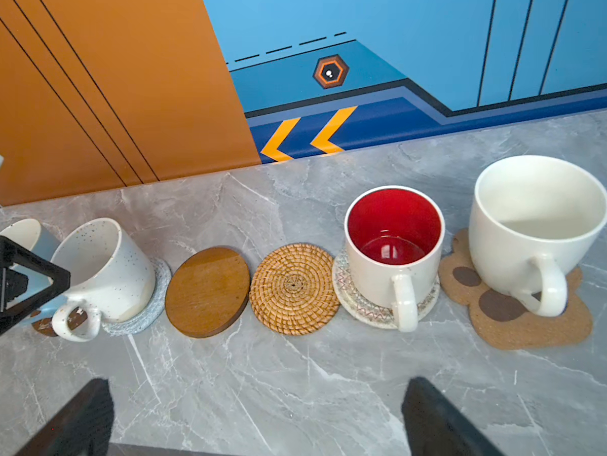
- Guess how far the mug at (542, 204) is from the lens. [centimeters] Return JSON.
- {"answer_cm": 29.3}
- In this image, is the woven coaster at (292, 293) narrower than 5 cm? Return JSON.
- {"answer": false}
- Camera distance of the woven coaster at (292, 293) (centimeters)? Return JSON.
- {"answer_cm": 38.4}
